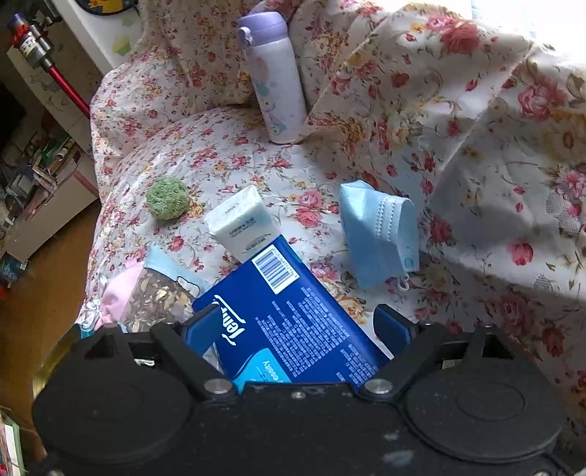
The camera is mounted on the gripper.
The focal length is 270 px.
Input: Tell me the distance from the camera to the spot at pixel (318, 124). [mm]
Output: Approximately 288mm.
Input: How far is the spot at pixel (272, 77) from the spot at pixel (190, 84)? [mm]
Output: Approximately 364mm.
Input: Report the depth value at the spot at pixel (223, 97). [mm]
Output: Approximately 549mm.
Input: What's the depth to the spot at pixel (272, 77)? [mm]
Output: Approximately 290mm.
